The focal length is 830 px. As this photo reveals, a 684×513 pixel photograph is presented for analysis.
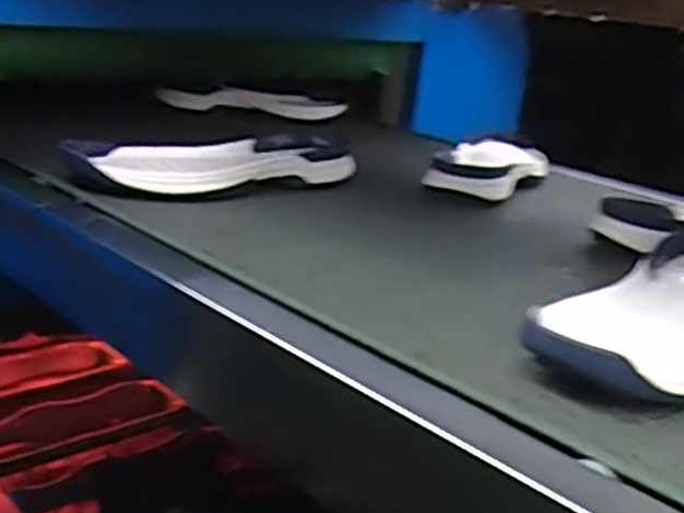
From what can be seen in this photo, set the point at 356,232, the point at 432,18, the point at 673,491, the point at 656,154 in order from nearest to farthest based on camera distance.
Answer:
the point at 673,491 → the point at 356,232 → the point at 432,18 → the point at 656,154

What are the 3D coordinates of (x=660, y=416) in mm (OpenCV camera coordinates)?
(196, 99, 505)

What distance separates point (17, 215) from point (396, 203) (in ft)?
1.518

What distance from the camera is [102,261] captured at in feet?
4.081

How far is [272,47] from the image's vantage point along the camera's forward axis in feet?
4.583

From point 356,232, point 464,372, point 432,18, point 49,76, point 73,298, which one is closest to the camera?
point 464,372

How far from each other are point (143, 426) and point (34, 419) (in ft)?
0.581

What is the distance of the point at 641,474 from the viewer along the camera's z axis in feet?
1.418

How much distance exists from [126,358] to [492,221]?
0.927 metres

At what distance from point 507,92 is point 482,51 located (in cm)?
13.9

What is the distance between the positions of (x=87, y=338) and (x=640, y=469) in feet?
4.269

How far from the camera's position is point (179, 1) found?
3.622 ft

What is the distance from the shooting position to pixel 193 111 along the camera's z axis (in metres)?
1.381

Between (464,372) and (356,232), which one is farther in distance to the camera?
(356,232)

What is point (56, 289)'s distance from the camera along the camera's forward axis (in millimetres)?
1237

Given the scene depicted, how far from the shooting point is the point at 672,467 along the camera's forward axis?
0.445 meters

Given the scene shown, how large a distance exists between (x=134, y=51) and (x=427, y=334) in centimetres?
76.7

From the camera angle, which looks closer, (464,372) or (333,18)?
(464,372)

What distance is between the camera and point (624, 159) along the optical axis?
75.35 inches

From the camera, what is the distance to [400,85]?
1524 millimetres

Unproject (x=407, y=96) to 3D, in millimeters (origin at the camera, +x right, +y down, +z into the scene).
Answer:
(116, -280, 1509)

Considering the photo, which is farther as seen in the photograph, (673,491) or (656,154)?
(656,154)

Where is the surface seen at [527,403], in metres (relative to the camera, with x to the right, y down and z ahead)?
(0.116, 0.092, 0.511)
